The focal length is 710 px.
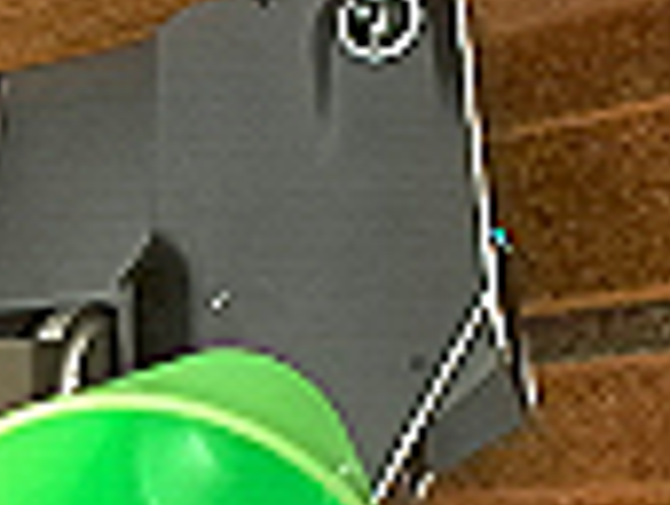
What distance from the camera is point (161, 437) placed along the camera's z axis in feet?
0.544

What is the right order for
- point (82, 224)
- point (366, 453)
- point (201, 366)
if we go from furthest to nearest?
point (82, 224), point (366, 453), point (201, 366)

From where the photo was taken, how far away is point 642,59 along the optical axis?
0.704 meters

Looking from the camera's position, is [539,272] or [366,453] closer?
[366,453]

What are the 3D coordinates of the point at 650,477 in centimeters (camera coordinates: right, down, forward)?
(28.4, 20.5, 67.0)

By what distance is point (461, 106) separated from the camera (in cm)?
46.9

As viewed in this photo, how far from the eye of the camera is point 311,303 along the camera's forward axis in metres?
0.455

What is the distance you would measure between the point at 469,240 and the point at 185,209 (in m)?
0.194

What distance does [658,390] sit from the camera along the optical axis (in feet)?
2.229

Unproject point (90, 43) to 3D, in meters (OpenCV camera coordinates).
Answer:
(-0.296, -0.253, 0.846)

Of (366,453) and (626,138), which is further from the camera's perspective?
(626,138)

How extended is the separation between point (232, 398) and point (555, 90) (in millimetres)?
660

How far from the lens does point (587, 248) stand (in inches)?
27.84

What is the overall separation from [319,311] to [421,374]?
0.246ft

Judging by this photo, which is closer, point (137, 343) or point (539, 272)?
point (137, 343)

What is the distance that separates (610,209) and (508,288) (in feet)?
0.915

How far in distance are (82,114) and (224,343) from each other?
26.3 cm

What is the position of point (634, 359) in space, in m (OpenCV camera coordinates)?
(0.275, 0.100, 0.687)

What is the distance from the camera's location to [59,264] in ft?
1.778

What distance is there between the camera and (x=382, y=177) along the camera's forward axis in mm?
468

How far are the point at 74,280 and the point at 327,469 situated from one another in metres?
0.453

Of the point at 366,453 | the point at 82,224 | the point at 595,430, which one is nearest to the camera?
the point at 366,453

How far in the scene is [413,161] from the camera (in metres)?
0.466
